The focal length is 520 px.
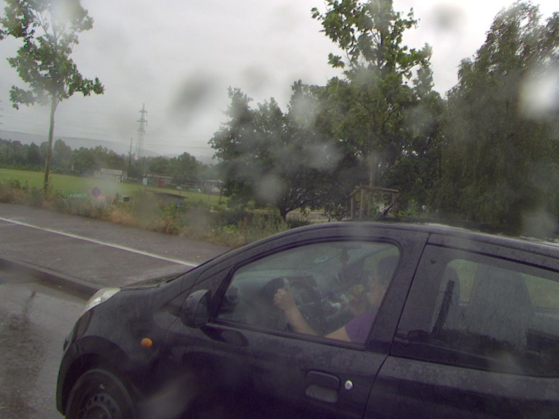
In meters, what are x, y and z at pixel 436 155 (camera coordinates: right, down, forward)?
(11.38, -3.77, 36.63)

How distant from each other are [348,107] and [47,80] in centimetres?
1033

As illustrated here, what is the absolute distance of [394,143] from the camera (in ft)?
127

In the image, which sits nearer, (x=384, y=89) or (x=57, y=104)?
(x=384, y=89)

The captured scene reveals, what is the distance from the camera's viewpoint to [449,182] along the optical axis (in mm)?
34041

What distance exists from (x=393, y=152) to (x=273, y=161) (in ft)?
34.2

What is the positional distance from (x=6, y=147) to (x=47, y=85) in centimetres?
473

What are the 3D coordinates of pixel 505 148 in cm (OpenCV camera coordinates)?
(1461, -377, 3223)

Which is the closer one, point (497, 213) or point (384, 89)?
point (384, 89)

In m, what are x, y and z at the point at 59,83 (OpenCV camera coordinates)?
(-6.88, -3.86, 17.10)

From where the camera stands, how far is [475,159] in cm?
3009

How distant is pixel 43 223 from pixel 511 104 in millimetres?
32350

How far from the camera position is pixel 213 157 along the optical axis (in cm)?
4333

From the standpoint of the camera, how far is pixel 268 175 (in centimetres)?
4246

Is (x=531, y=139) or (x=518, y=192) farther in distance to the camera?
(x=518, y=192)

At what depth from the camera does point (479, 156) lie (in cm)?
2981

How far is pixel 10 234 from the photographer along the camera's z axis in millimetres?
9866

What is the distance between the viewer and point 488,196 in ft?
100

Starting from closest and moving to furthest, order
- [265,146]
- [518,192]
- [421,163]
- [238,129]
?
[518,192], [421,163], [265,146], [238,129]

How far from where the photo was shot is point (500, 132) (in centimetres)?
3174

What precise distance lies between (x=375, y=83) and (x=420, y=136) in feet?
5.64

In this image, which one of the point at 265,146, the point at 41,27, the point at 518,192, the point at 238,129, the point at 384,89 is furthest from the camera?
the point at 238,129

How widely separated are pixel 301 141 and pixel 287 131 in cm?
572
